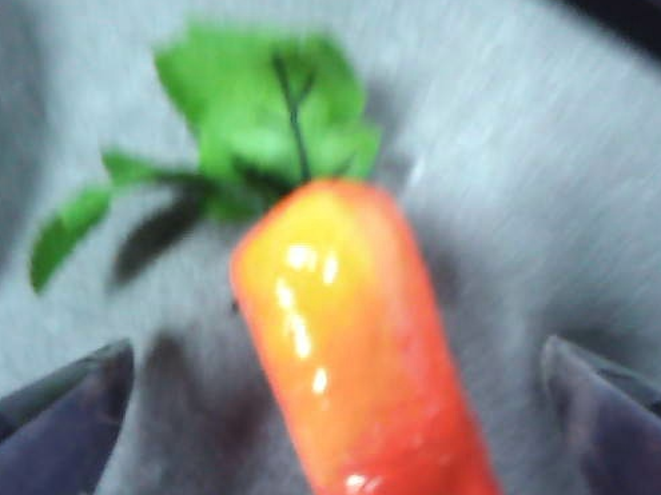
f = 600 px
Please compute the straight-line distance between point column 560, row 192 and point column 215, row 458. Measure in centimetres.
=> 10.7
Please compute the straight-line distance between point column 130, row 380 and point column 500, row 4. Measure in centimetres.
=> 14.3
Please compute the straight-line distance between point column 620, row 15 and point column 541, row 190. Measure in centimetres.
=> 5.8
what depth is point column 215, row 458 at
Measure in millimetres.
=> 135
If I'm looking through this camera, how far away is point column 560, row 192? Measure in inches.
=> 6.1
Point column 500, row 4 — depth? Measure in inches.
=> 6.9
